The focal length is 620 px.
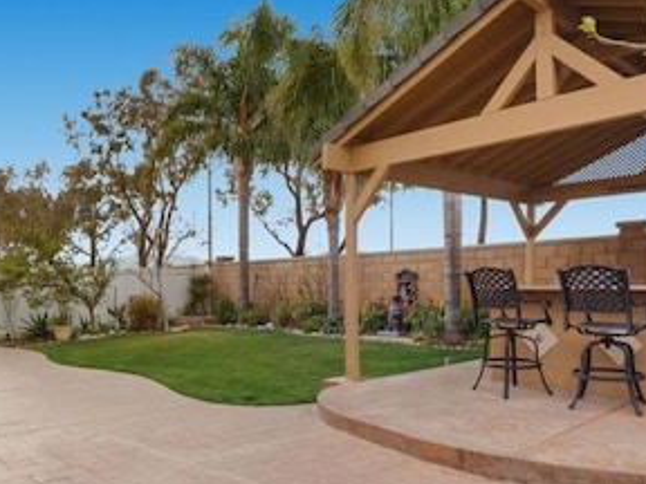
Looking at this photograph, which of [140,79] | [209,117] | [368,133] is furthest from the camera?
[140,79]

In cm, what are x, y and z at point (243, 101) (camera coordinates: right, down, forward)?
(-194, -344, 1579)

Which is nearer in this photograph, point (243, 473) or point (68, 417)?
point (243, 473)

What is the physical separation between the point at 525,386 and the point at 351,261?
7.22 feet

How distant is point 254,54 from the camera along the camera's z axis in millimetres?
15092

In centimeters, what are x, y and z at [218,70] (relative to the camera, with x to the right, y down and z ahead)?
(-258, -425, 1600)

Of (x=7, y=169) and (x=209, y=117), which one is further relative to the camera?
(x=7, y=169)

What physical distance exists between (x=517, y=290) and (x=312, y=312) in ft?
31.5

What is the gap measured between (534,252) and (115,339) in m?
9.42

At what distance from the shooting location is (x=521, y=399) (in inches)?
211

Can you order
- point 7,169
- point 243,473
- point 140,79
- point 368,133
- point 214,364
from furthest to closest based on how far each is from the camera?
point 7,169 → point 140,79 → point 214,364 → point 368,133 → point 243,473

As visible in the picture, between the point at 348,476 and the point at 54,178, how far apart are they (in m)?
23.0

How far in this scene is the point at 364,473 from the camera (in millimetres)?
3896

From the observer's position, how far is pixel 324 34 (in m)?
13.5

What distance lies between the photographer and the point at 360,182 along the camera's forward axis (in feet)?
23.5

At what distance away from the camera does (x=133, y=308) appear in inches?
633

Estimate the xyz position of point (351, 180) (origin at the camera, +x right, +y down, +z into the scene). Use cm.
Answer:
(31, -64, 665)

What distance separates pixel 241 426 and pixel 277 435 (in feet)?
1.58

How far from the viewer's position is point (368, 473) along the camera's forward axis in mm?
3891

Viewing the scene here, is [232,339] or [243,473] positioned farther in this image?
[232,339]

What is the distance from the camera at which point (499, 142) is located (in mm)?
5193

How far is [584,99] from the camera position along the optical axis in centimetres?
462

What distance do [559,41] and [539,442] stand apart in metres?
3.15
